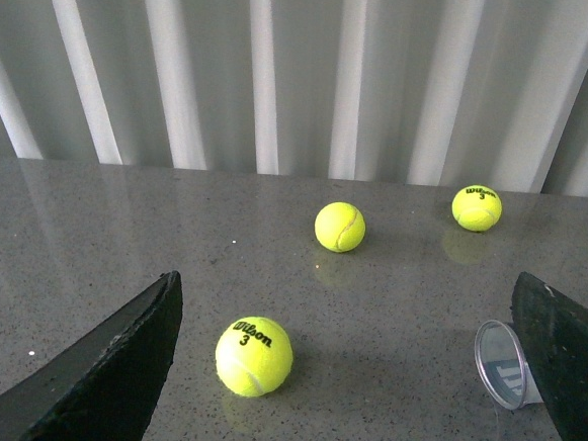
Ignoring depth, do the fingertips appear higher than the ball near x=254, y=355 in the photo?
yes
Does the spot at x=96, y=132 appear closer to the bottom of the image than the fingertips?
no
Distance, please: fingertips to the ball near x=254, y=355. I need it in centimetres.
26.2
